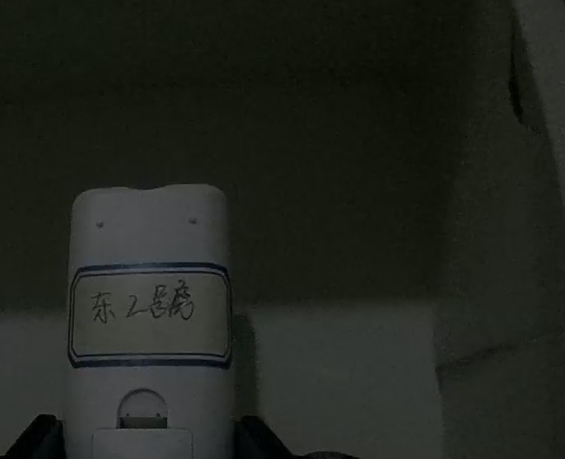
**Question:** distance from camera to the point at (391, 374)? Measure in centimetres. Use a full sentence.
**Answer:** The camera sees the point at (391, 374) at a depth of 22.1 cm.

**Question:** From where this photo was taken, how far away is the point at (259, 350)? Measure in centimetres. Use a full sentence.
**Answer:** From the lens, the point at (259, 350) is about 22.0 cm away.

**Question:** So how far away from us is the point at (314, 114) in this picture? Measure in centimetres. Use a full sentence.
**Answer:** The camera sees the point at (314, 114) at a depth of 24.7 cm.

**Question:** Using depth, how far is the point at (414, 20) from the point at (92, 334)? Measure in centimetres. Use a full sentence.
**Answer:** distance from the point at (414, 20) to the point at (92, 334) is roughly 16.1 cm

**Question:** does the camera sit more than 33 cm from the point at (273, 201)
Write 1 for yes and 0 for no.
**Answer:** 0

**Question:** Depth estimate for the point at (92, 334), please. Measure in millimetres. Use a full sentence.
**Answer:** From the lens, the point at (92, 334) is about 124 mm away.

